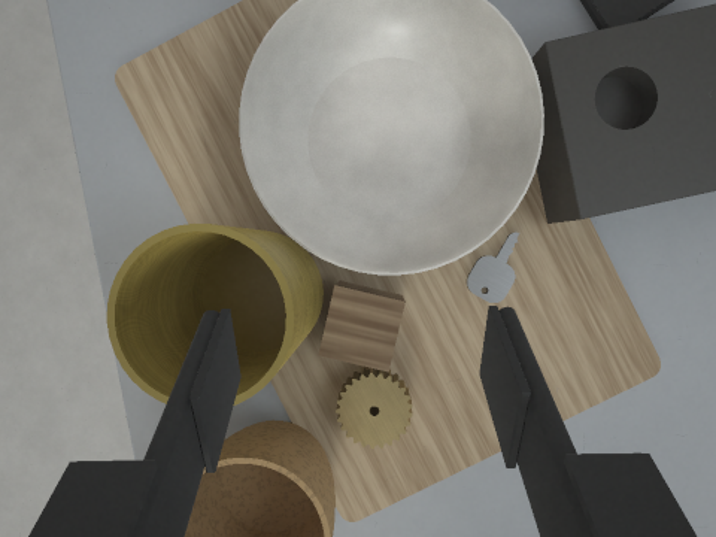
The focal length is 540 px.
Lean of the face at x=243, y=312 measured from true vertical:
90 deg
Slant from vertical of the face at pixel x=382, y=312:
90 deg
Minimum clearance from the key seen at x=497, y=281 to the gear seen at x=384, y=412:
6.3cm
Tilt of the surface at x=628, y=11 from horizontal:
0 deg
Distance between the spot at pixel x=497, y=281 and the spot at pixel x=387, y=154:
9.5cm
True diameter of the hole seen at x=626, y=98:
2.9cm
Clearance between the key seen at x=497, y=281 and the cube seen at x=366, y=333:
3.7cm
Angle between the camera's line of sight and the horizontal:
87 deg
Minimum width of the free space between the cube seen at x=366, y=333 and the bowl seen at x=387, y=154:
1.0cm
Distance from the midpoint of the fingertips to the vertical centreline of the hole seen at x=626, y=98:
15.2cm
